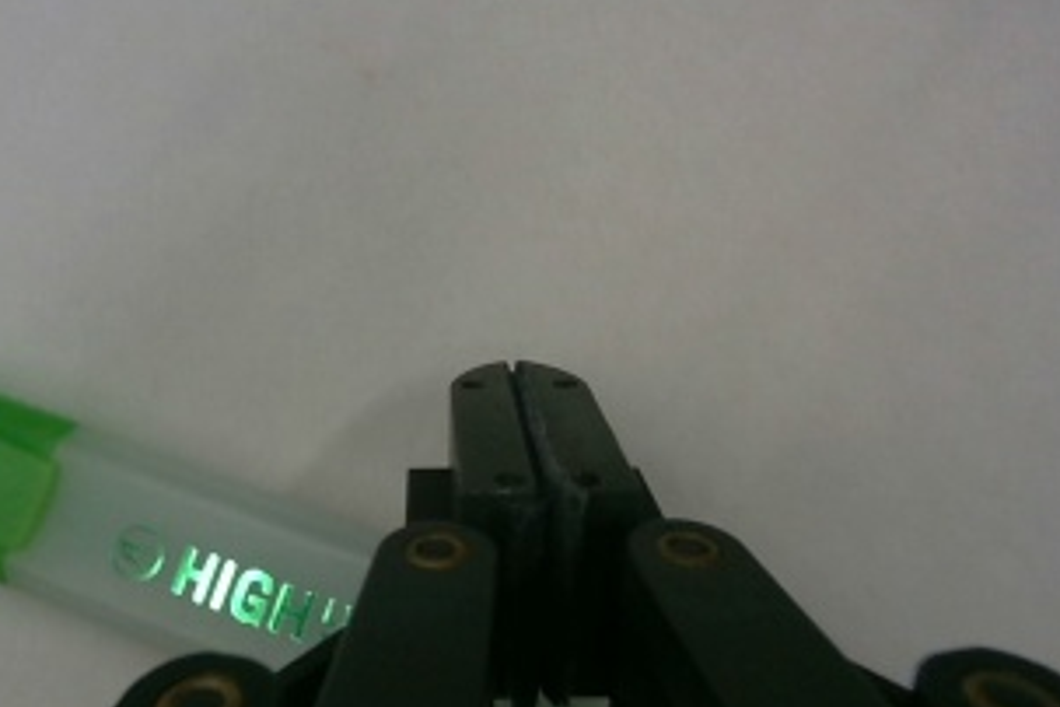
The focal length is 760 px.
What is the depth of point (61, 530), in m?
0.127
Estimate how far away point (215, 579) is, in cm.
12.5
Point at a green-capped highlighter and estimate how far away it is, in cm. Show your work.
Pixel: (201, 561)
Endpoints: (43, 591), (100, 436)
Size in the image = √((100 - 43)² + (591 - 436)²) = 165 px
Physical size ≈ 2.7 cm
Distance from the camera = focal length × physical size / size in the image = 760 × 2.7 / 165 = 12.4 cm
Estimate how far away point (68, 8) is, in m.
0.156
